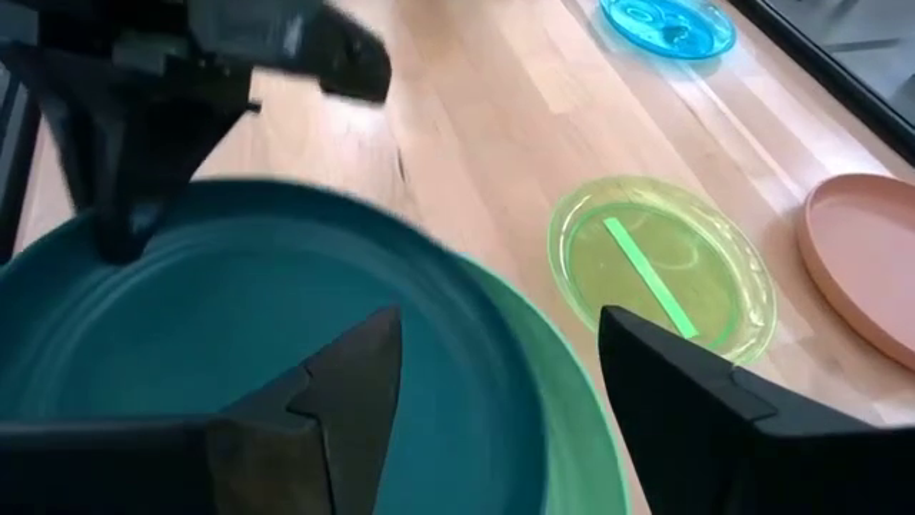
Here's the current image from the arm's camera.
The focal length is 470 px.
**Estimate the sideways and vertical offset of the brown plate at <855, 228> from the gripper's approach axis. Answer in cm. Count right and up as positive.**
[31.7, -5.3]

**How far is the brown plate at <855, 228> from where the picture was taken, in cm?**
37.9

